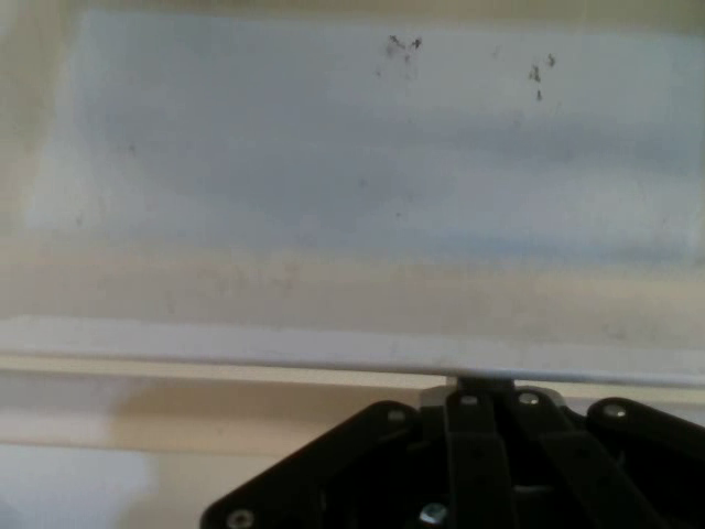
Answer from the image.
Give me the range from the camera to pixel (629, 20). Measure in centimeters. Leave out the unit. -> 31.7
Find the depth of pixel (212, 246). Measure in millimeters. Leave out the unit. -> 296
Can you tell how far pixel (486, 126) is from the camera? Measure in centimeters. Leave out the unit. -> 30.7
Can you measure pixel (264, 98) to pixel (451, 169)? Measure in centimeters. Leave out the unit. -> 9.2
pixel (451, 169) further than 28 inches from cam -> no
